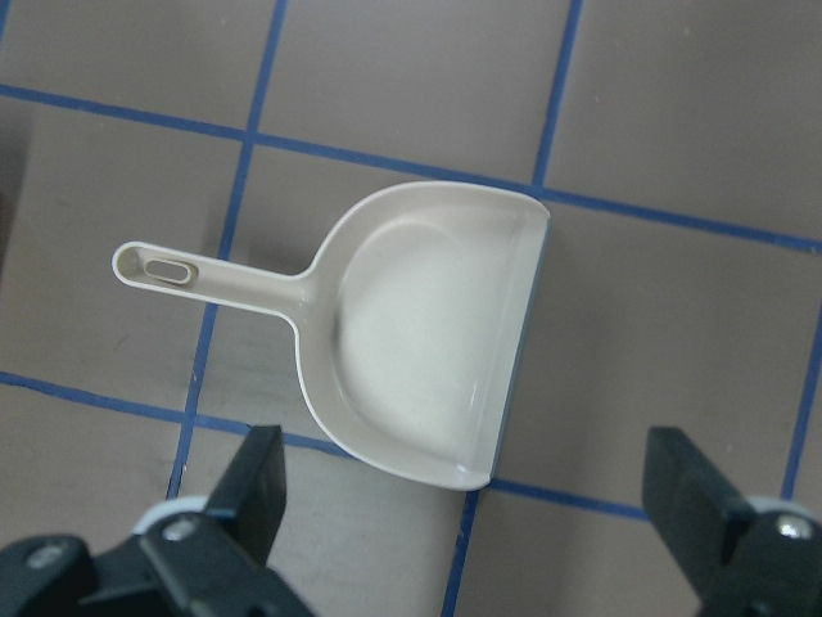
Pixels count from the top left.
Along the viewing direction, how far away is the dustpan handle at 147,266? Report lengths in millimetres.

454

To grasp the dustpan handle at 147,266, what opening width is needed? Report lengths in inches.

1.3

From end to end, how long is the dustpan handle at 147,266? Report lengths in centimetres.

14.7

